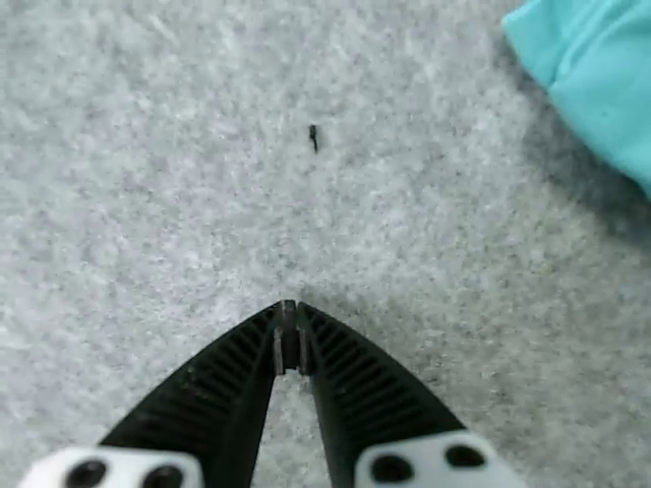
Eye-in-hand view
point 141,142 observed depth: 14.6cm.
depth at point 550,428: 15.5cm.
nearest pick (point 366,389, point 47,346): Point 366,389.
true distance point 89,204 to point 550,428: 16.9cm.
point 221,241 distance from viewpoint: 15.0cm.
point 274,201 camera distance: 14.6cm.
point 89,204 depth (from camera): 15.1cm.
